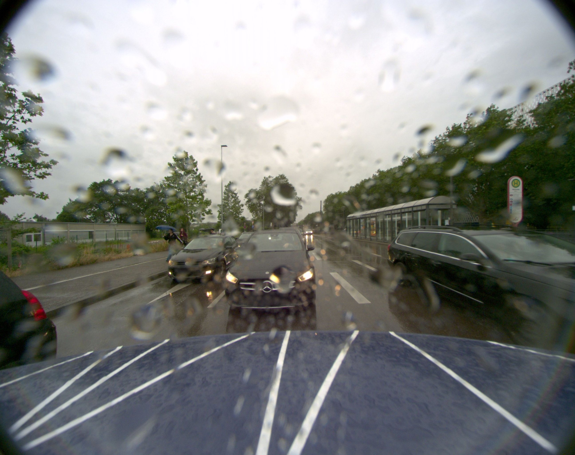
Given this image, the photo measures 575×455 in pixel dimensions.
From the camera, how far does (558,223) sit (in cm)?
3520

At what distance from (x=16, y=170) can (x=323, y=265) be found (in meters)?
11.8

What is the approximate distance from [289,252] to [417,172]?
36.3 m

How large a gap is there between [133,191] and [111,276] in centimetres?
6882

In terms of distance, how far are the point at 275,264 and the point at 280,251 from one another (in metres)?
1.52

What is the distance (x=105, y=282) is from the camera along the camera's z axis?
250 inches

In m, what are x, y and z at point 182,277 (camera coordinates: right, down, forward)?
(-3.05, 1.37, 5.81)

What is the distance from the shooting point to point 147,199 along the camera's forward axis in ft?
198

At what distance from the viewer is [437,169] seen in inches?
1295

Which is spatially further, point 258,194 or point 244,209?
point 258,194

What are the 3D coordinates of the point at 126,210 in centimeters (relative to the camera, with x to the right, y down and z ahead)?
(-4593, -550, 5711)

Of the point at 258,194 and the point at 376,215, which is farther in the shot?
the point at 258,194

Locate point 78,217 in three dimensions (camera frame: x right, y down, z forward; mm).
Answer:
(-59603, -3433, 57348)

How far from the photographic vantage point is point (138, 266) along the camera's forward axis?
8.91 metres

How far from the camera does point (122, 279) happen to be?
675 centimetres

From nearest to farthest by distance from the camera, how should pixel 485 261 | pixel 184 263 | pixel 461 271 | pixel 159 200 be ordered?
pixel 461 271 → pixel 485 261 → pixel 184 263 → pixel 159 200

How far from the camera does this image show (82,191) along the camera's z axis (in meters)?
52.8

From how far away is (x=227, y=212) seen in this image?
30603 millimetres

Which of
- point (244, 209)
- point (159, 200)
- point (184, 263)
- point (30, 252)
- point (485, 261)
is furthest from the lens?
point (159, 200)

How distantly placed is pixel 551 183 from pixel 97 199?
296ft

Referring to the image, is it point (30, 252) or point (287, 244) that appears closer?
point (287, 244)

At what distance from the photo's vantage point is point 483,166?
3255 centimetres

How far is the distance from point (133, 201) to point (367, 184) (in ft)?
218
